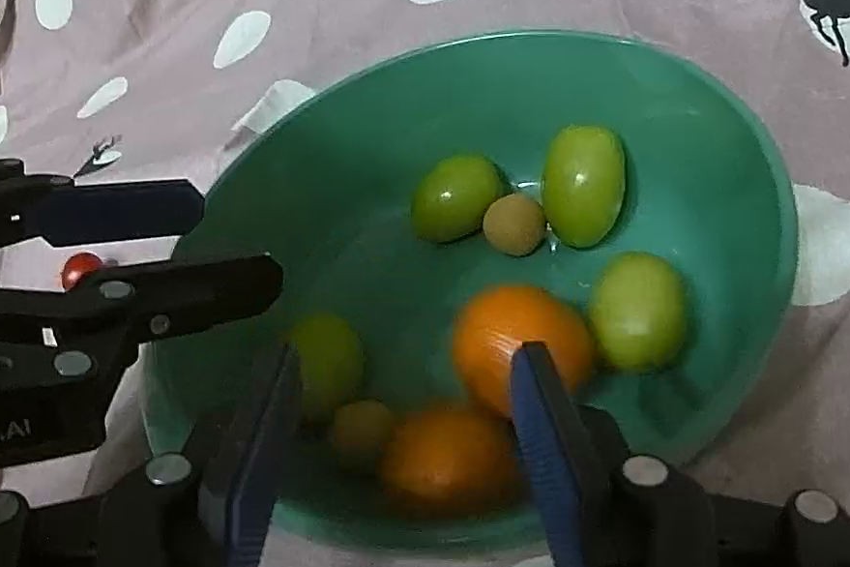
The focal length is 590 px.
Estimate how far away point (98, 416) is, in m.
0.09
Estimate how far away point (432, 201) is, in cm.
26.1
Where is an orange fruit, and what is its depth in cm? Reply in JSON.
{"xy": [500, 319], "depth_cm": 17.9}
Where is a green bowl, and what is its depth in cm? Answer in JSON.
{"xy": [317, 193], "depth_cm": 26.4}
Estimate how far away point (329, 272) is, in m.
0.27
